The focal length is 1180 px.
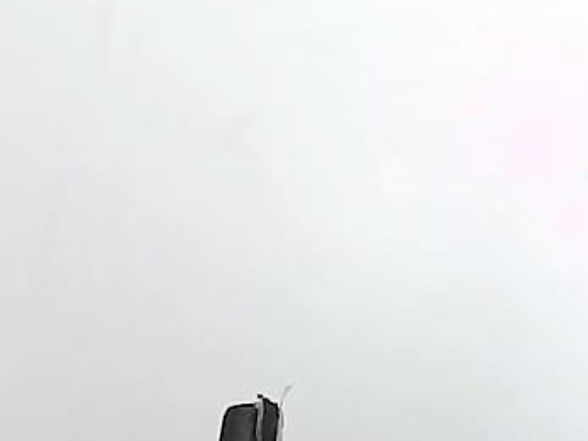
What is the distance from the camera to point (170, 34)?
1.241 ft

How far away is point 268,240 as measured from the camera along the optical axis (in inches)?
13.57

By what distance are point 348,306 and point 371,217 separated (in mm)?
29

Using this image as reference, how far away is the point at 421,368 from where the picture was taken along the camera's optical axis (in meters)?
0.32

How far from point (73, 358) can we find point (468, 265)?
0.388 feet

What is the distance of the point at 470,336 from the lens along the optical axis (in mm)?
327

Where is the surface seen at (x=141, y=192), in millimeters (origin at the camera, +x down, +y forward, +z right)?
(-9, 354, -47)

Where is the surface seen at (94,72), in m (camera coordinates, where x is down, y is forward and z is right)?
(-0.049, 0.375, -0.066)

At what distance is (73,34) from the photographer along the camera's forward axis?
1.252 ft

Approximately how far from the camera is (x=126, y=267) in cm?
34.4

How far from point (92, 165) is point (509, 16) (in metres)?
0.14

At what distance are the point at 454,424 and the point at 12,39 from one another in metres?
0.20

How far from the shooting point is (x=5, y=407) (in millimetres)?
328

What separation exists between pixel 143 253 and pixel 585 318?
131 mm

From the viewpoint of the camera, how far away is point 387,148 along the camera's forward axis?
0.35m

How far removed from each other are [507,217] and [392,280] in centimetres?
3.9

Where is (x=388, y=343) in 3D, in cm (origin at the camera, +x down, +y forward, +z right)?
(3.5, 32.9, 2.7)

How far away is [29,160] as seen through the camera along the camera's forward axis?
1.188ft
